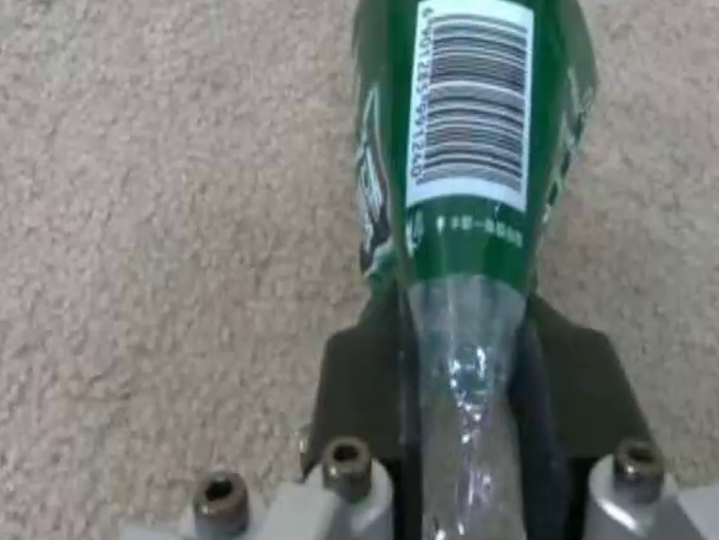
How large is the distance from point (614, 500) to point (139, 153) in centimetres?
16.8

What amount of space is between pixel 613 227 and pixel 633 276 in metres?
0.01

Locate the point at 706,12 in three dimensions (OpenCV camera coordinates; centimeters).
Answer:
(12.7, -7.0, 22.6)

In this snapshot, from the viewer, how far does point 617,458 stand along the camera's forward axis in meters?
0.09

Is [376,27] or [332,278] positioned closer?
[376,27]

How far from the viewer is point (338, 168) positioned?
20.4cm

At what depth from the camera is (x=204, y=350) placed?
0.605 feet

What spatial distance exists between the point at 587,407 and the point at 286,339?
105mm

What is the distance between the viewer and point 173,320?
0.615ft

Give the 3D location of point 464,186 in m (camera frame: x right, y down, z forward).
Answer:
(0.021, -0.012, 0.123)

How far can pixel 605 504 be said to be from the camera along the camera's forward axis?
0.273 ft

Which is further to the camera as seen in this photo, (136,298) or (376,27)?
(136,298)

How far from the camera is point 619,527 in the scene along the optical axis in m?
0.08

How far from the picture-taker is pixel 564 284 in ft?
0.64

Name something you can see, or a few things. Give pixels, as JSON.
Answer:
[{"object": "small clear bottle", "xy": [472, 122]}]

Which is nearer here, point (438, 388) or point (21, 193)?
point (438, 388)

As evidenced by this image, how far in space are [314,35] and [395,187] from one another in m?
0.10

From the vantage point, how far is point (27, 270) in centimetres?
19.4
